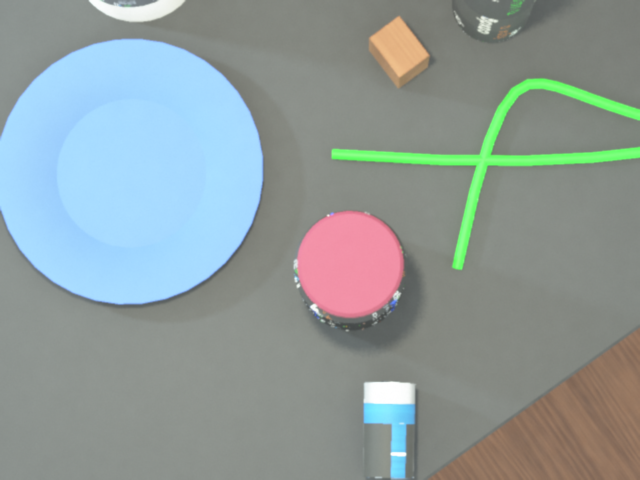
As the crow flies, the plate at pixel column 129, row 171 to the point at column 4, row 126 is 0.091 m.
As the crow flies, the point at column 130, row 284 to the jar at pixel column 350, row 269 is 0.172 m.
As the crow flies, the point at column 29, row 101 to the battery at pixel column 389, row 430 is 0.324 m.
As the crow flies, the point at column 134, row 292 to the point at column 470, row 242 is 0.225 m.
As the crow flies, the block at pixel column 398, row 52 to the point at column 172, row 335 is 0.239 m.
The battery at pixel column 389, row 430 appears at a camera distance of 1.116 m.
